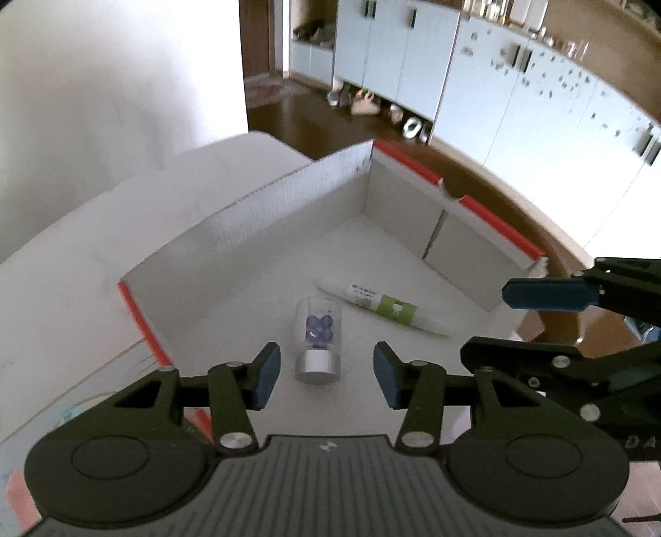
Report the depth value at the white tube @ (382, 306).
Around 0.288 meters.
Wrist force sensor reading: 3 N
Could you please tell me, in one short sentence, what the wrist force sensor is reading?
The wrist force sensor is reading 3 N.
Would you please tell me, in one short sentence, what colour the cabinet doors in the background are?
The cabinet doors are white.
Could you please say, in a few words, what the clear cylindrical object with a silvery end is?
A small clear vial
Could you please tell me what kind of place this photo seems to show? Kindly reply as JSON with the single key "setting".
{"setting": "indoor room in a home"}
